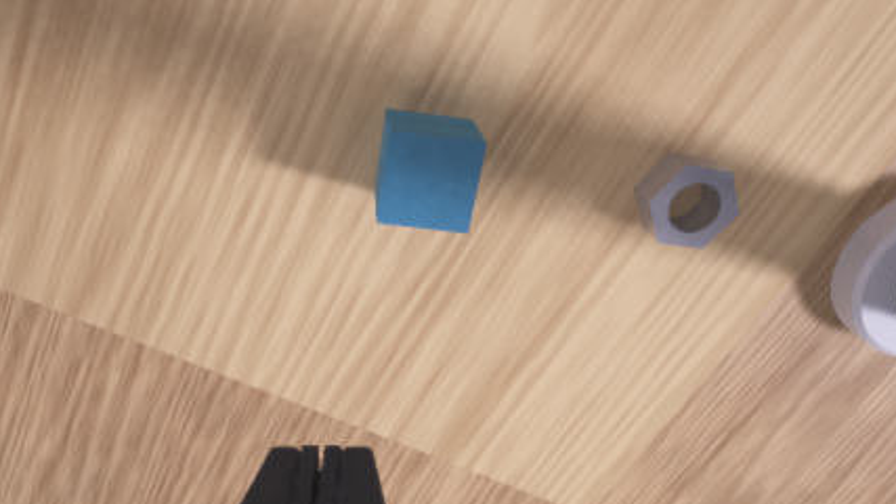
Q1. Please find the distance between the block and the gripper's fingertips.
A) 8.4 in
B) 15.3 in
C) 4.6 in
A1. A

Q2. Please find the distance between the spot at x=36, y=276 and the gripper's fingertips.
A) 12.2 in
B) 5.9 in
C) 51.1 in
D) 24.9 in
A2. A

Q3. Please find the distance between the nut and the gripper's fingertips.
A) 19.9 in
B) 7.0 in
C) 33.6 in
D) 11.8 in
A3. D

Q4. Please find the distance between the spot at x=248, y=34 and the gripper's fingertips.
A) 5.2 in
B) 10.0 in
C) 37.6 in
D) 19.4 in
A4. B

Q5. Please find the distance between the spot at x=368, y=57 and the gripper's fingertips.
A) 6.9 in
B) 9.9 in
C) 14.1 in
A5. B

